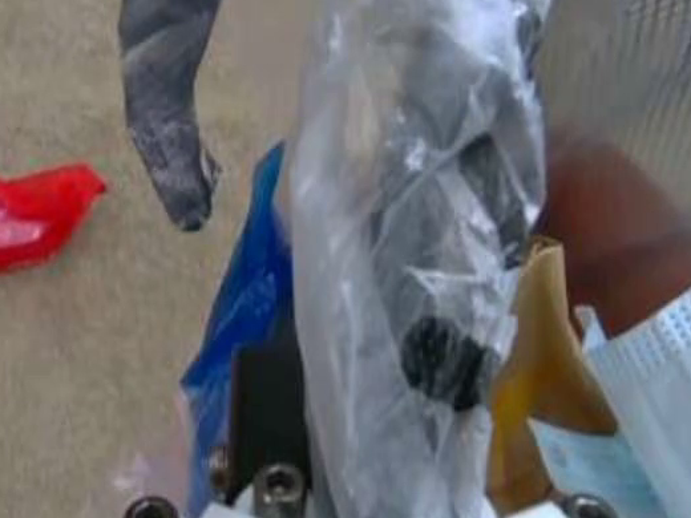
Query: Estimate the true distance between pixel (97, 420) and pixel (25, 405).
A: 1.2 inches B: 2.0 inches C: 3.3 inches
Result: B
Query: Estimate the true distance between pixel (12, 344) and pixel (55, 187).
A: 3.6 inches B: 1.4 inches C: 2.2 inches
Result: A
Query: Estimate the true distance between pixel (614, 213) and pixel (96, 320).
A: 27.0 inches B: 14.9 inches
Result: B
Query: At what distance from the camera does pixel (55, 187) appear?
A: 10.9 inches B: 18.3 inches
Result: B
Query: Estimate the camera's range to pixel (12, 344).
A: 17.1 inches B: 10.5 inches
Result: A
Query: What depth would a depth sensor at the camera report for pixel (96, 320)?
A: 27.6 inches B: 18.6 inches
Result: B
